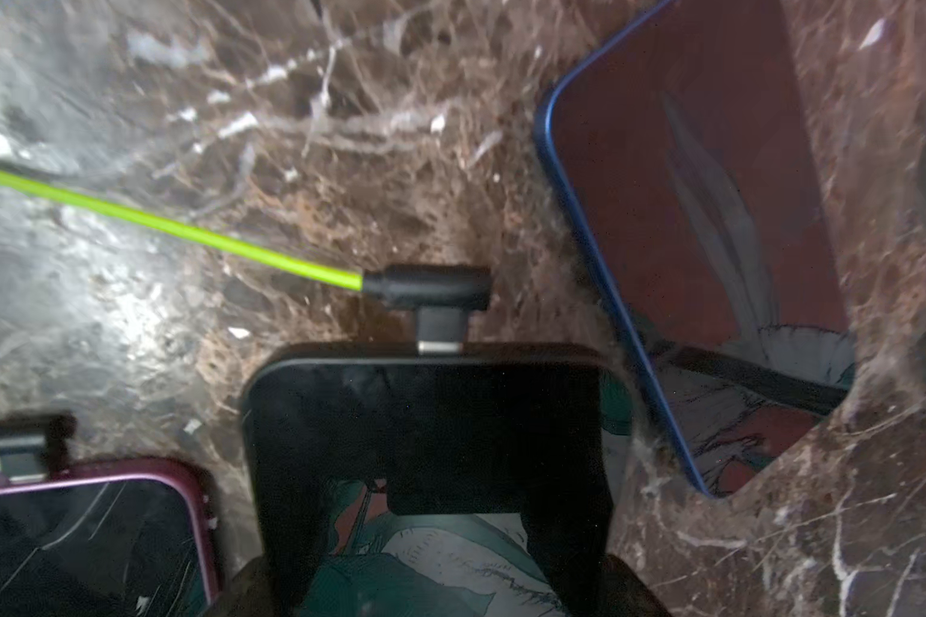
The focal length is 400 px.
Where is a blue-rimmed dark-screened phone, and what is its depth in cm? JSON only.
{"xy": [694, 225], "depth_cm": 11.6}
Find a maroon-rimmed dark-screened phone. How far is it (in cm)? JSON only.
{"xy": [32, 569], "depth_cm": 10.0}
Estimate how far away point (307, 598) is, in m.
0.083
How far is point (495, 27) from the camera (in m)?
0.095
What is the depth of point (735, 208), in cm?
11.8
